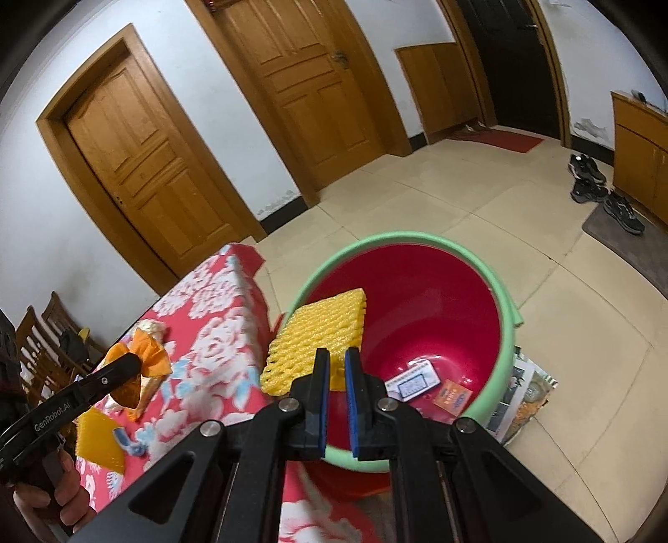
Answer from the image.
The camera is separated from the spot at 436,230 by 1.08 m.
The range from the camera to the spot at 167,219 is 1.63 m.
Relative to the camera, the spot at 517,136 sits at a depth of 1.41 m.
